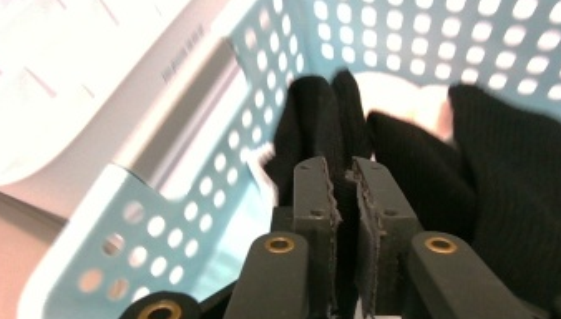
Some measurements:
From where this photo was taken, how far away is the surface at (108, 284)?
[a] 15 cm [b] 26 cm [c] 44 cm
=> a
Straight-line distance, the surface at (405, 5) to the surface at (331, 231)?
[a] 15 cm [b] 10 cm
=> a
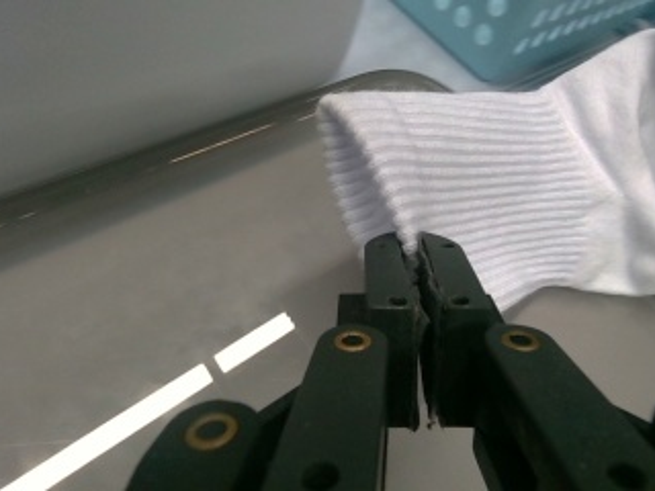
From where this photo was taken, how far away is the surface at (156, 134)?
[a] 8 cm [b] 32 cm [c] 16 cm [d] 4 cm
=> c
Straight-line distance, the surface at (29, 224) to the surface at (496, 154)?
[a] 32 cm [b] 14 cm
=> b
